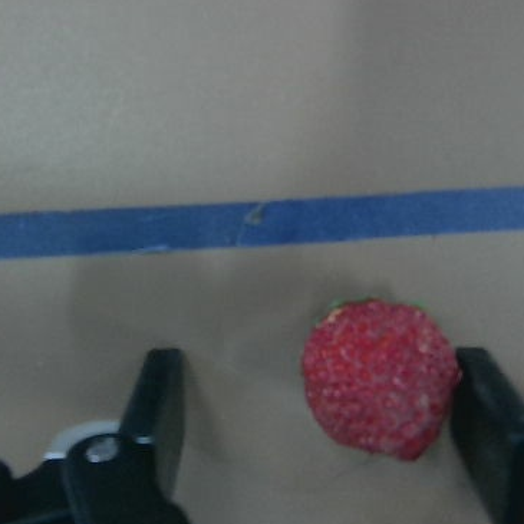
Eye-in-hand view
distance from camera to the strawberry at x=381, y=371? Tell me briefly. Seen from the camera, the strawberry at x=381, y=371 lies at a depth of 0.122 m.
Would you mind estimating how wide the strawberry at x=381, y=371 is? Tell me briefly. The width across the strawberry at x=381, y=371 works out to 0.029 m.
